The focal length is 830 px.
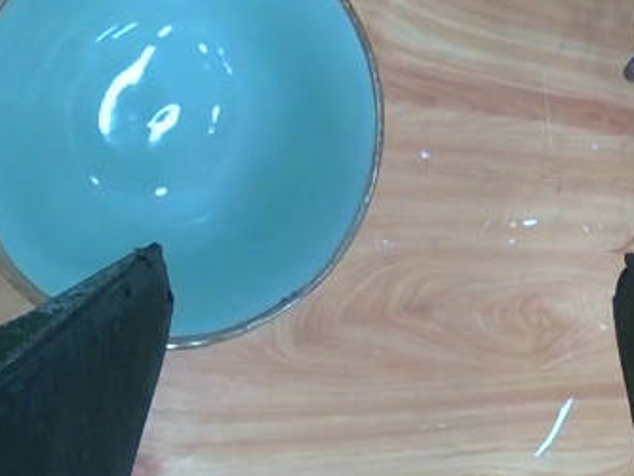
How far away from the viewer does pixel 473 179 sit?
35.4cm

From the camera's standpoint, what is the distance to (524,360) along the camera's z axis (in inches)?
15.20

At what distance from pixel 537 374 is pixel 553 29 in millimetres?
164

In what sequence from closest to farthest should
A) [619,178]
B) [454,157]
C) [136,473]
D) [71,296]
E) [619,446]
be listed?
1. [71,296]
2. [136,473]
3. [454,157]
4. [619,178]
5. [619,446]

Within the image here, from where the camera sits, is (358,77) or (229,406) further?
(229,406)

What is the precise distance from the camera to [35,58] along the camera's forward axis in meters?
0.22

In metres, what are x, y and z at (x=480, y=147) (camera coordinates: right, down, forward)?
(0.072, -0.040, 0.354)

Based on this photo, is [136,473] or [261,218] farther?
[136,473]

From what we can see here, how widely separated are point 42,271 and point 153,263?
0.282 feet

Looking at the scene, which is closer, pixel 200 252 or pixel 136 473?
pixel 200 252

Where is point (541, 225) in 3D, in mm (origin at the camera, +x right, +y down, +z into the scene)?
(106, -6, 379)

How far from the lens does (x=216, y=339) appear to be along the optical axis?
9.40 inches

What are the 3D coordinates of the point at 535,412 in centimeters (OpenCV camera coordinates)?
(10.6, 8.4, 39.5)

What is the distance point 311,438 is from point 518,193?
14.1cm

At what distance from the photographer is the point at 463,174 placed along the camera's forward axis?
352 mm

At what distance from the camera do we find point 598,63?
381 mm

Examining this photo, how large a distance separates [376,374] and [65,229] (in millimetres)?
158

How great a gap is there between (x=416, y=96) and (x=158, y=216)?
127 mm

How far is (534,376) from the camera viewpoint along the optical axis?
0.39 meters

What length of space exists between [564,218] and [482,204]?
5.3cm

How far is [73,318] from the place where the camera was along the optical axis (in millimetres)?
112

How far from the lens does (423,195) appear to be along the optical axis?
1.123ft

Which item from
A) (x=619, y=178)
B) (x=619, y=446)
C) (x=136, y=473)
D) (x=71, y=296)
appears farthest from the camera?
(x=619, y=446)
